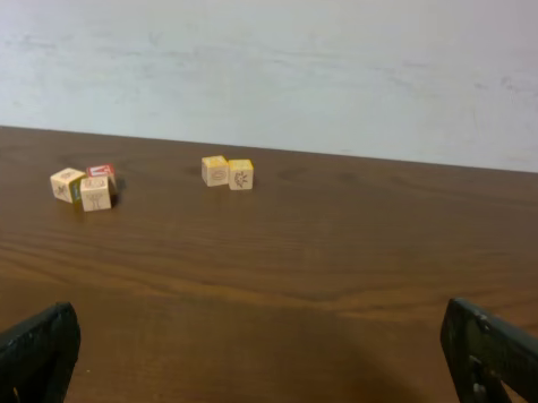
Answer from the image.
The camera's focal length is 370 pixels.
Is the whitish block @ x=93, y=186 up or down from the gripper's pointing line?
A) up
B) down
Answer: B) down
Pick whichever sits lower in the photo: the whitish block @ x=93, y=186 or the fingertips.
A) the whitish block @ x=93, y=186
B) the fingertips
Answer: B) the fingertips
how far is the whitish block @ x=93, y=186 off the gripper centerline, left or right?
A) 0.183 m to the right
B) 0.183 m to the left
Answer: B) 0.183 m to the left
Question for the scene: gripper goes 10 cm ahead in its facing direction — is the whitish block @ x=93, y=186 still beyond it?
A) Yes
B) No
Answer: A) Yes
